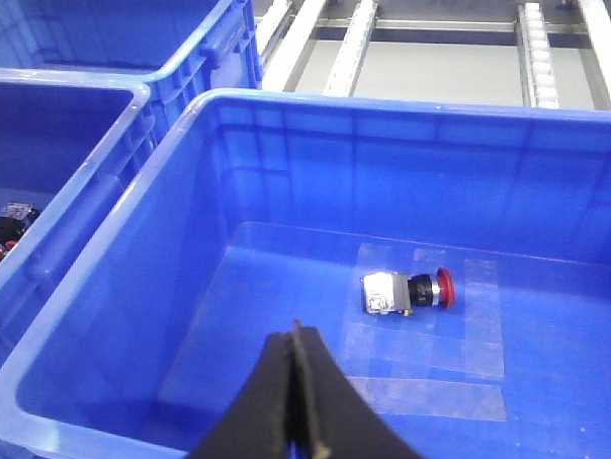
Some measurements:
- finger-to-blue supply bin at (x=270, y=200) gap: 41.3 cm
